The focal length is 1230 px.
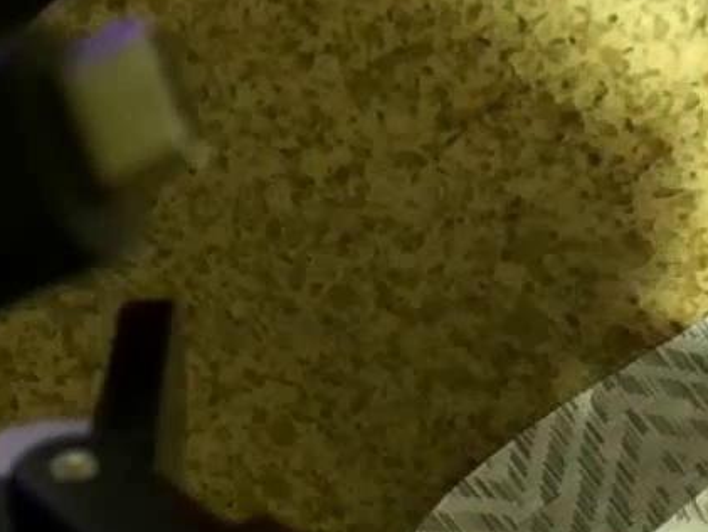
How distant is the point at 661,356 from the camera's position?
29.6 centimetres

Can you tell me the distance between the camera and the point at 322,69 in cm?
28.8

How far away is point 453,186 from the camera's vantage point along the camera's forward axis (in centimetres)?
29.2

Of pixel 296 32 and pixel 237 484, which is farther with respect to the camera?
pixel 237 484

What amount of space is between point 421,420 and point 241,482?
0.165 feet

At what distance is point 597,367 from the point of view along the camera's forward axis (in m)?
0.300

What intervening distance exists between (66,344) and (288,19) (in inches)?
4.02

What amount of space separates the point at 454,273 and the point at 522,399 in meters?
0.036

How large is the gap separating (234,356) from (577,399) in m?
0.085

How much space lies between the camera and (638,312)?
294mm

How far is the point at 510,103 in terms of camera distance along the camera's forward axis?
0.285m

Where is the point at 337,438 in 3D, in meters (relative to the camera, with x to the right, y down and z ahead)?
(-0.005, 0.043, 0.313)

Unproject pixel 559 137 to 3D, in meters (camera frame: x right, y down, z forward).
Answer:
(0.047, -0.030, 0.286)

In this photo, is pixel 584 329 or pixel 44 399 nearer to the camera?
pixel 584 329

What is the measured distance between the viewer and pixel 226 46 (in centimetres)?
28.9

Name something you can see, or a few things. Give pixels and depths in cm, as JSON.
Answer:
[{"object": "mat", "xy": [616, 467], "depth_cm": 30.5}]

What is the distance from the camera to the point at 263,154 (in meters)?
0.295
